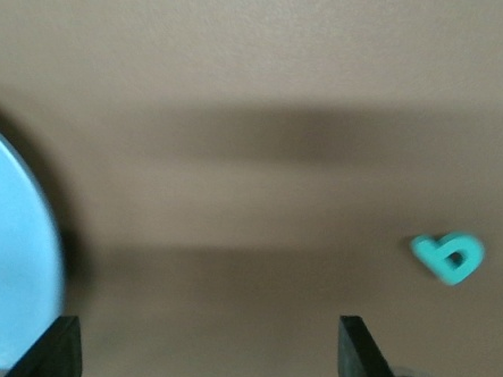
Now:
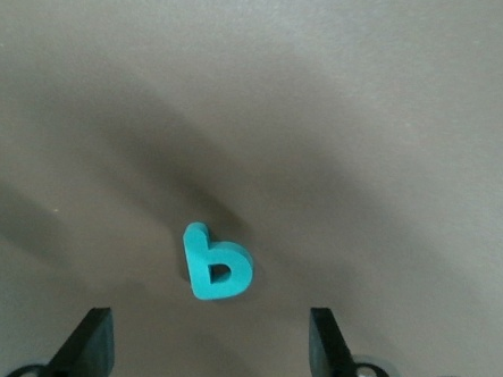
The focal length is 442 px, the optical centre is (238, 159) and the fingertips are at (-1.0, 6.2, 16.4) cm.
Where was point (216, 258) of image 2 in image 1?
[448, 251]
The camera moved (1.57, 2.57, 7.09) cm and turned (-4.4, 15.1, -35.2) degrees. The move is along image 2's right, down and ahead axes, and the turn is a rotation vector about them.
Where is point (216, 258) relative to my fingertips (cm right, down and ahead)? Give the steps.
In image 1: (448, 251)
Lens distortion: small
Corrected for the turn = (448, 251) rotated by (4.4, -15.1, 35.2) degrees = (251, 275)
Shift in x = 251 - 216 = 35 px
Pixels from centre = 251 - 238 = 13 px
Depth = (focal length · move right - pixels from centre · move ahead) / shift = (442 · 1.57 - 13 · 7.09) / 35 = (693.94 - 92.17) / 35 = 601.77 / 35 = 17.2 cm
Right of the camera = (x - centre x) · depth / focal length = (216 - 238) · 17.2 / 442 = -0.9 cm
Down from the camera = (y - centre y) · depth / focal length = (258 - 159) · 17.2 / 442 = 3.9 cm
From the fingertips = (right, down, depth) - fingertips = (-0.9, 3.9, 17.2) - (-1.0, 6.2, 16.4) = (0.1, -2.3, 0.8) cm
Between the fingers? no
